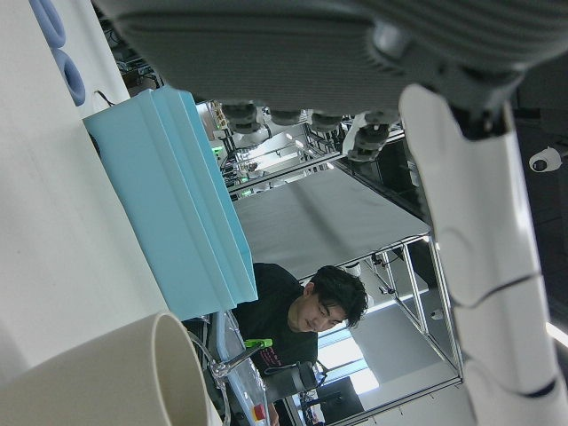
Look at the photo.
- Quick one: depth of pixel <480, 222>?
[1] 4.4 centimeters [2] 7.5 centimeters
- 2
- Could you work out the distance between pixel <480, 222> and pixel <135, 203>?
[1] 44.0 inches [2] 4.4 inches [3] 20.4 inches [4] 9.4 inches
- 3
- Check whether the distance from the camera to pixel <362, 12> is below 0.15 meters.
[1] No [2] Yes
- 2
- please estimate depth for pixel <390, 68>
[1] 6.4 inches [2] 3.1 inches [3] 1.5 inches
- 2
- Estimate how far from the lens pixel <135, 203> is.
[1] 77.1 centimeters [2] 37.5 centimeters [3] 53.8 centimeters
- 3
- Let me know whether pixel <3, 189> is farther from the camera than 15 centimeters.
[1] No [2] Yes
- 2
